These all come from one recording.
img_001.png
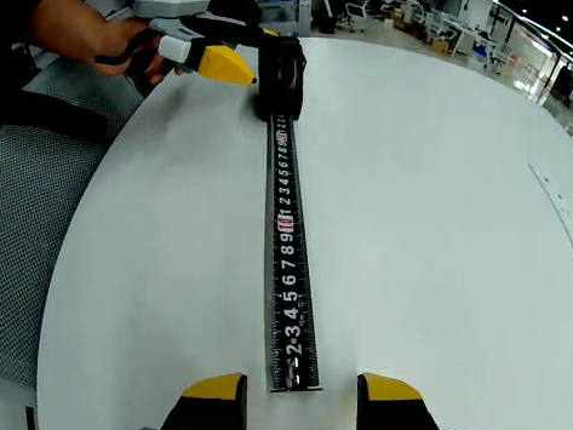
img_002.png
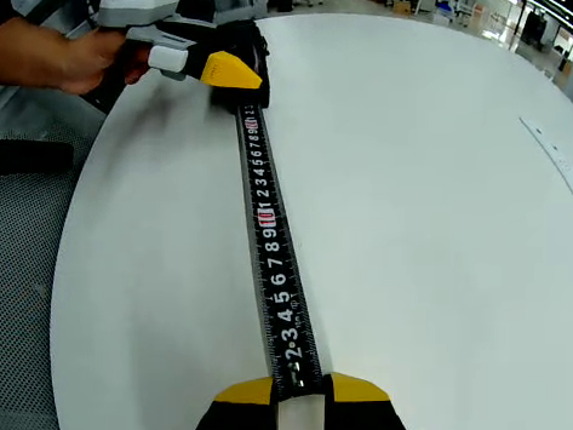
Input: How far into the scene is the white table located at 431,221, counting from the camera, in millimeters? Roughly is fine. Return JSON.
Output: {"estimate_mm": 162}
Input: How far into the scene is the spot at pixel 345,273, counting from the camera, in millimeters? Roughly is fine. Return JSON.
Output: {"estimate_mm": 150}
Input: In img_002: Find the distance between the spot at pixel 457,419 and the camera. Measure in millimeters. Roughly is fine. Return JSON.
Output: {"estimate_mm": 92}
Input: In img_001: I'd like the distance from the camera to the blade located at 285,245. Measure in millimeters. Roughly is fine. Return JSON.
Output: {"estimate_mm": 164}
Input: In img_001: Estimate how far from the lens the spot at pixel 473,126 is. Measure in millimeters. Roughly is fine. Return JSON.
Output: {"estimate_mm": 287}
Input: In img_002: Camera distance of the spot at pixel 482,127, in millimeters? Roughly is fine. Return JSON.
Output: {"estimate_mm": 216}
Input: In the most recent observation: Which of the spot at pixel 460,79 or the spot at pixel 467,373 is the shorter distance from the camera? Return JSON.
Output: {"estimate": "spot at pixel 467,373"}
